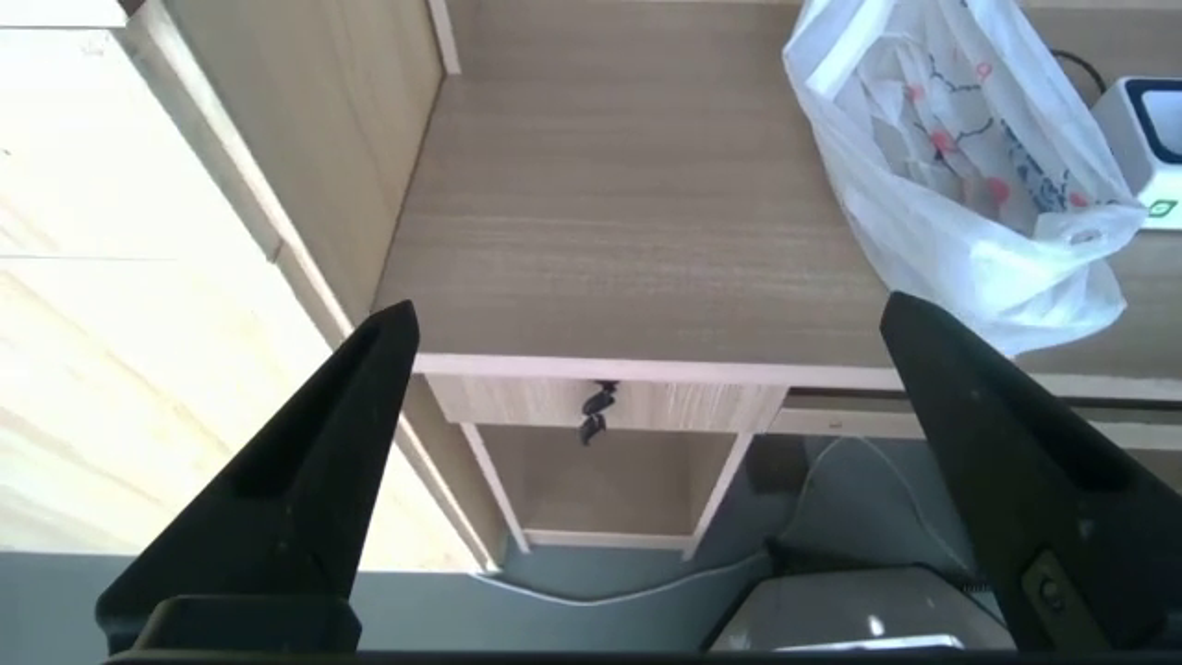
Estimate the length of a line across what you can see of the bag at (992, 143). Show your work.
Real span ≈ 18.5 cm
Edges: (850, 222), (1079, 96)
Span in the image = sqrt((1079 - 850)^2 + (222 - 96)^2) = 261 px
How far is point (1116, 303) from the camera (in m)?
0.404
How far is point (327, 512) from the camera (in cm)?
9.2
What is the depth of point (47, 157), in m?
0.272
